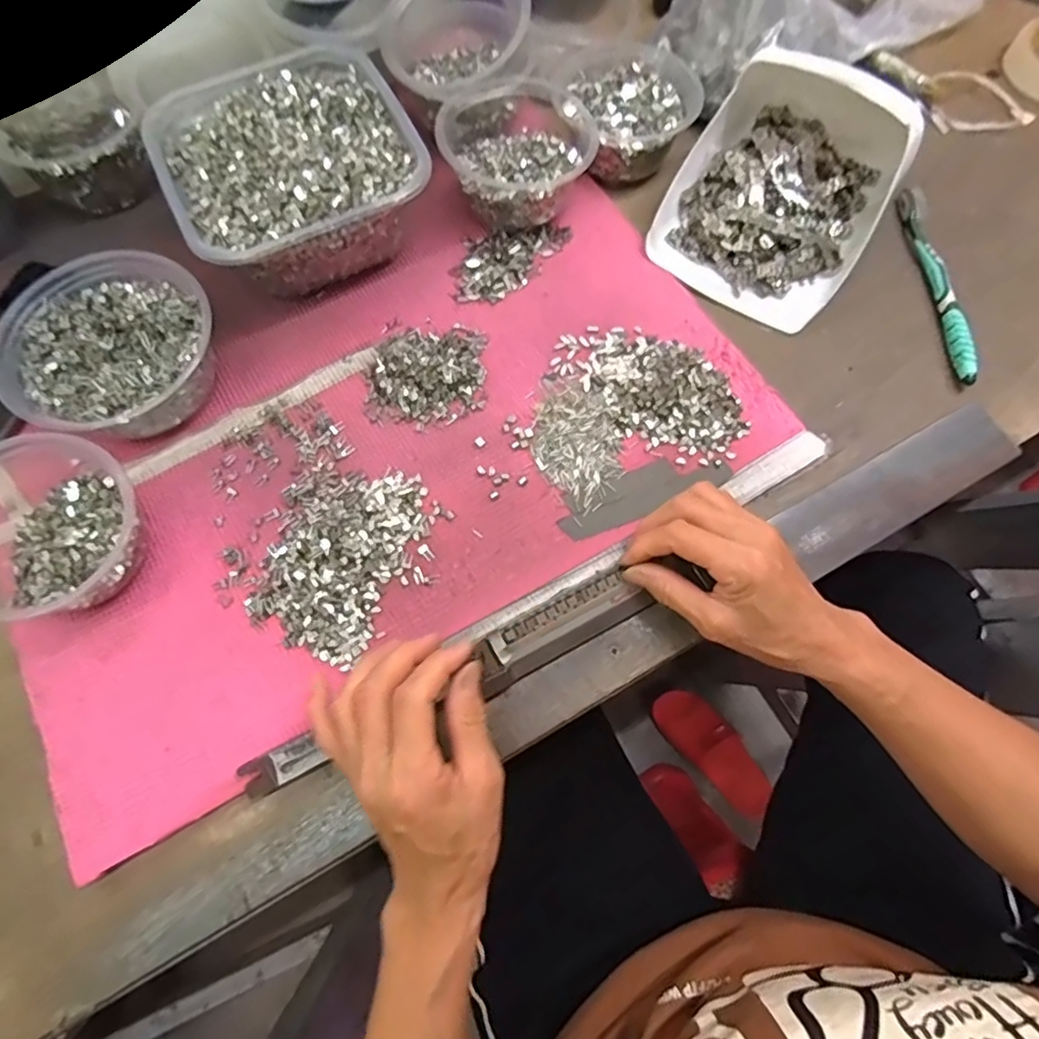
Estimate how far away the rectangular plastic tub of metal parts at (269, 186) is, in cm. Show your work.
Edge pixels: (176, 221), (412, 122)
Real size parallel to the image plane ≈ 19.4 cm
Size in the image = sqrt((412 - 176)^2 + (221 - 122)^2) = 256 px
Focal length ≈ 600 px
Distance from the camera = focal length * real size / size in the image = 600 * 19.4 / 256 = 45.5 cm
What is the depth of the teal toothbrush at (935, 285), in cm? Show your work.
Edge pixels: (904, 188), (973, 384)
Real size parallel to the image plane ≈ 16.1 cm
Size in the image = sqrt((973 - 904)^2 + (384 - 188)^2) = 208 px
Distance from the camera = focal length * real size / size in the image = 600 * 16.1 / 208 = 46.4 cm
